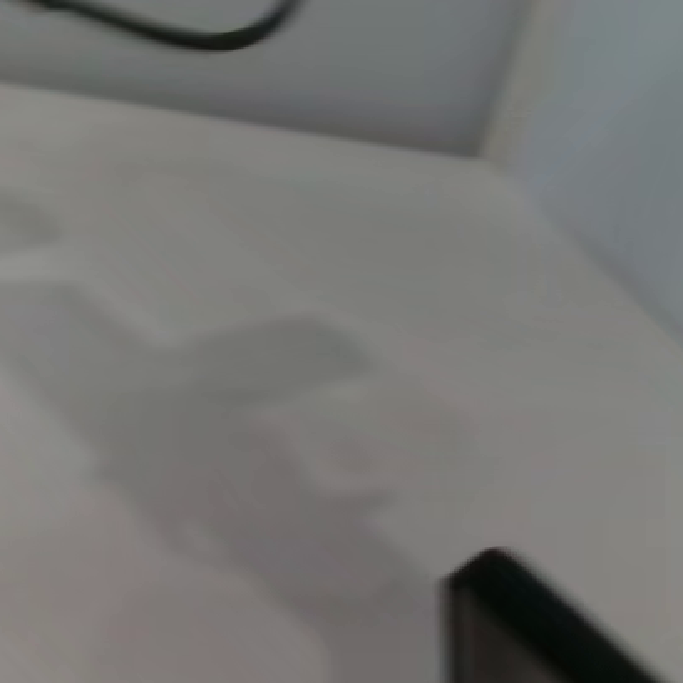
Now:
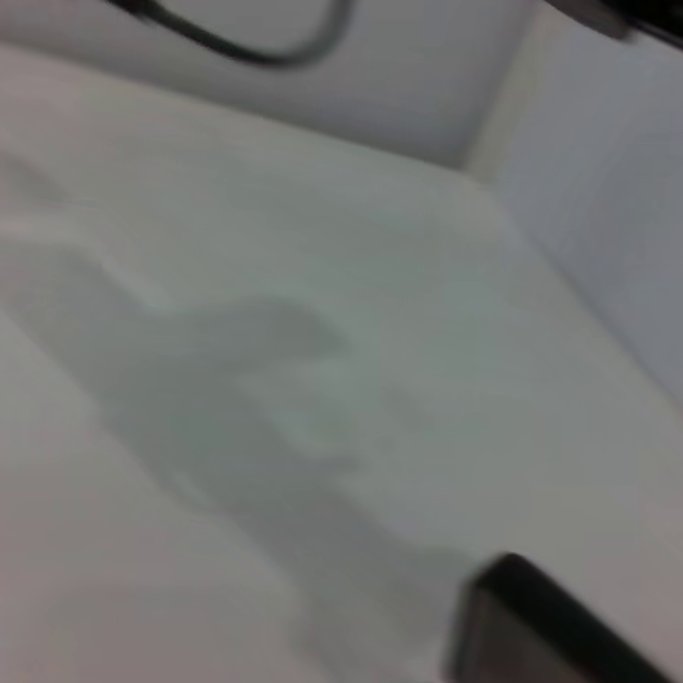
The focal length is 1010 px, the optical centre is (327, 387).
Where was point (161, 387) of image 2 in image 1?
[137, 443]
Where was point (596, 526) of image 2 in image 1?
[643, 550]
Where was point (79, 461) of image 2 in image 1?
[42, 540]
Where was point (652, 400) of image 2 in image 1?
out of view
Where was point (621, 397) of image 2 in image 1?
[658, 397]
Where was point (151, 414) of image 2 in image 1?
[126, 475]
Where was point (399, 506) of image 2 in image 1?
[416, 552]
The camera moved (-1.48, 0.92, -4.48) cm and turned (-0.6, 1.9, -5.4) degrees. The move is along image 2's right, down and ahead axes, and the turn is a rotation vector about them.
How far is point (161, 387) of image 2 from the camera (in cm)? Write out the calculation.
In image 1: (137, 443)
Lens distortion: small
Corrected for the turn = (137, 443) rotated by (0.6, -1.9, 5.4) degrees = (98, 413)
Disparity in x = 98 − 161 = -63 px
Pixels from centre = 98 − 327 = -229 px
Depth = (focal length × move right − pixels from centre × move ahead) / disparity = (1010 × (-1.48) − (-229) × (-4.48)) / (-63) = (-1494.8 − 1025.92) / (-63) = -2520.72 / (-63) = 40.0 cm
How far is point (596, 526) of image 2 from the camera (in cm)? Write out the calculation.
In image 1: (643, 550)
Lens distortion: small
Corrected for the turn = (643, 550) rotated by (0.6, -1.9, 5.4) degrees = (590, 565)
Disparity in y = 565 − 526 = 39 px
Pixels from centre = 565 − 387 = 178 px
Depth = (focal length × move down − pixels from centre × move ahead) / disparity = (1010 × 0.92 − 178 × (-4.48)) / 39 = (929.2 − (-797.44)) / 39 = 1726.64 / 39 = 44.3 cm
